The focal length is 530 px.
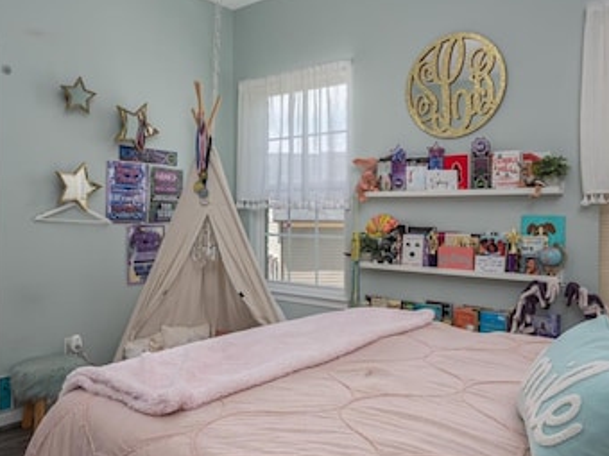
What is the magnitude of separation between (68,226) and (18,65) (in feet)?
3.30

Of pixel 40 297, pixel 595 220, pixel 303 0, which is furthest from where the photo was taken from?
pixel 303 0

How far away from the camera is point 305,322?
91.5 inches

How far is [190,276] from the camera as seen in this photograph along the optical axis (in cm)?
327

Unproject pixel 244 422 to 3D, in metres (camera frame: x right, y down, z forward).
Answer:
(-0.15, 0.47, 1.30)

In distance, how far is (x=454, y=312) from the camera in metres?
3.16

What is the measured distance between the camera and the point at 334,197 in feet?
12.3

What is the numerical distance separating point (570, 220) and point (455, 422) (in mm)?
1862

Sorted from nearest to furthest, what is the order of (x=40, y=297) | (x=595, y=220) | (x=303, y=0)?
1. (x=595, y=220)
2. (x=40, y=297)
3. (x=303, y=0)

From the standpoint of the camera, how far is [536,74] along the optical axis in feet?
9.50

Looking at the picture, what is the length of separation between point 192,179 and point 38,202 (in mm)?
954

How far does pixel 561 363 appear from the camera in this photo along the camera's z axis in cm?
126

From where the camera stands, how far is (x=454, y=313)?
10.3 feet

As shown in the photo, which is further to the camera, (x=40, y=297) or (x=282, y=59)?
(x=282, y=59)

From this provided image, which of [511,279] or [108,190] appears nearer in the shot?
[511,279]

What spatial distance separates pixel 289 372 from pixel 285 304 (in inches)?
94.9

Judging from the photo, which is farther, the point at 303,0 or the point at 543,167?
the point at 303,0

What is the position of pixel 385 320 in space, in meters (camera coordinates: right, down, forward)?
(0.36, 0.41, 2.37)

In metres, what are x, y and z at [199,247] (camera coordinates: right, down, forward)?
(-0.65, 0.12, 3.27)

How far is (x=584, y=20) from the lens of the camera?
2723 mm

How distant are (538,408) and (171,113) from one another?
3.39m

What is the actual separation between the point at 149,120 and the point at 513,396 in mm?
3112

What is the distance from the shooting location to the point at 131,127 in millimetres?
3681
